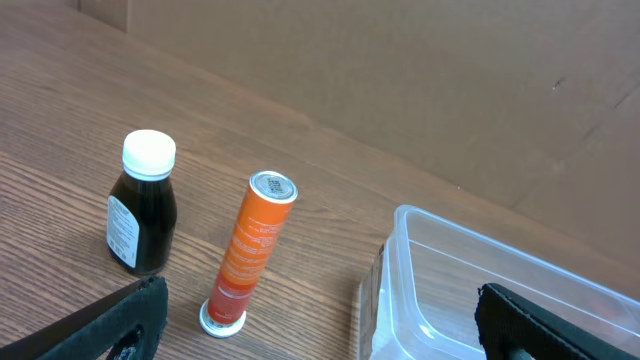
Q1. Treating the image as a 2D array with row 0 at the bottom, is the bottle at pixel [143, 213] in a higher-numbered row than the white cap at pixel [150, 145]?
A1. no

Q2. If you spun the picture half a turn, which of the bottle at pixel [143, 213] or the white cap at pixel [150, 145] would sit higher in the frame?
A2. the bottle

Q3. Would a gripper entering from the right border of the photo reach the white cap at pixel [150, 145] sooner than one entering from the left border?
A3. no

